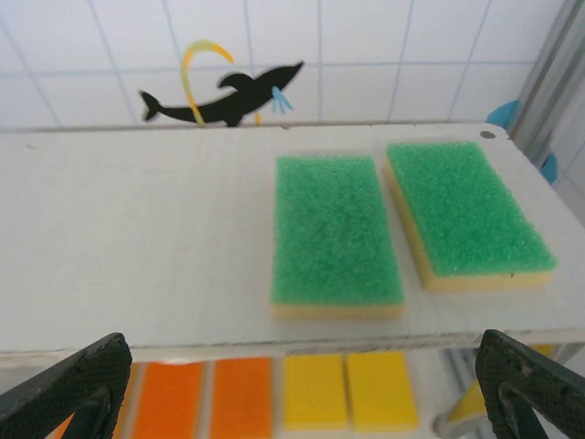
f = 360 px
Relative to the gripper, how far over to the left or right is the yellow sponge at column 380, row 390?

Something like 9.2 cm right.

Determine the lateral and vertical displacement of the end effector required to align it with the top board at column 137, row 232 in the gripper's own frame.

Shift 10.4 cm left and 3.4 cm down.

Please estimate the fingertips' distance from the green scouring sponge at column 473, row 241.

14.4 cm in a straight line.

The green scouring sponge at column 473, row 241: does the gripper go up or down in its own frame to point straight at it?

It's down in the gripper's frame.

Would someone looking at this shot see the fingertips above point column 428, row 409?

Yes.

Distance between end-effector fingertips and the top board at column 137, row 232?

16.9 cm.

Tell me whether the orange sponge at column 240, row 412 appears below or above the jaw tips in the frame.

In the frame, the orange sponge at column 240, row 412 is below the jaw tips.

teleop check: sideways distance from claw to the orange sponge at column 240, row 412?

Roughly 6.6 cm left.

